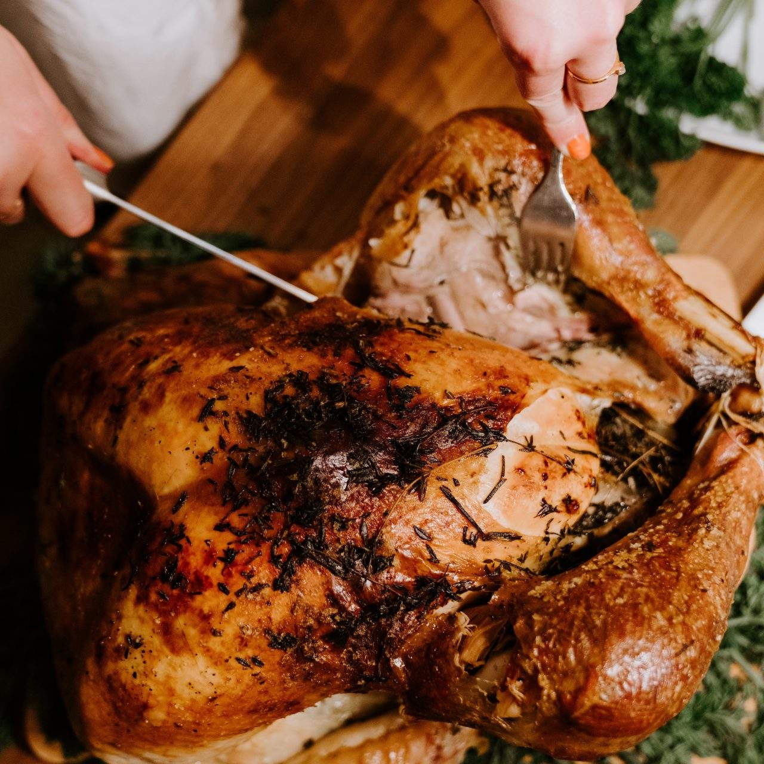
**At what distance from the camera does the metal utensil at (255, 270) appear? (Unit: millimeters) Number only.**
506

